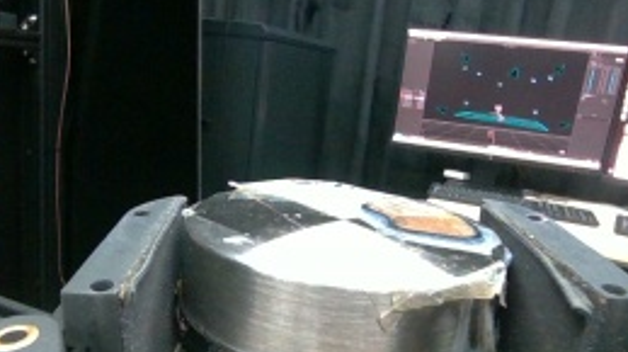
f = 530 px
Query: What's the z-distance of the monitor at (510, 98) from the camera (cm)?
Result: 176.5 cm
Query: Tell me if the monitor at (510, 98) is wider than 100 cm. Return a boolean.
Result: False
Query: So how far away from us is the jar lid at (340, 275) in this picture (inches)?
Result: 2.9 in
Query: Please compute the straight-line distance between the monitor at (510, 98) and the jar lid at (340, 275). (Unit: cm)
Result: 188.2 cm
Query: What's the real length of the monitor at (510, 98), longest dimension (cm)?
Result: 67.4 cm
